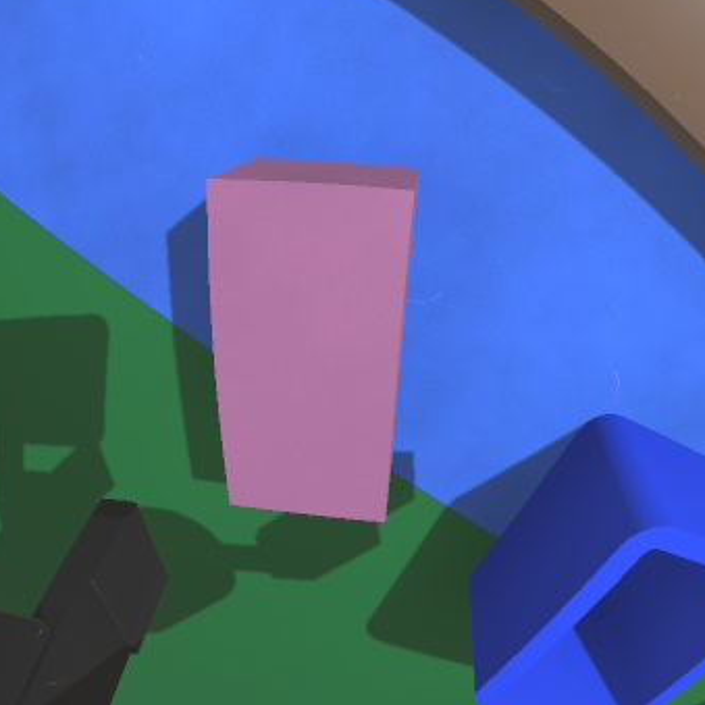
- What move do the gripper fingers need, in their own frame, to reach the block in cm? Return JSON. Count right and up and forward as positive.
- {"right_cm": -2.9, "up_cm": 1.8, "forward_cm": 4.8}
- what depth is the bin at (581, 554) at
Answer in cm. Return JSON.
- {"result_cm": 14.7}
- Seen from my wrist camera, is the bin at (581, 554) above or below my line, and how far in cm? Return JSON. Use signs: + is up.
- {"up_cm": -4.4}
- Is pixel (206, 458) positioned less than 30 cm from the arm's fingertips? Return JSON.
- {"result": true}
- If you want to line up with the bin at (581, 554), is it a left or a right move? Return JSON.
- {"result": "right"}
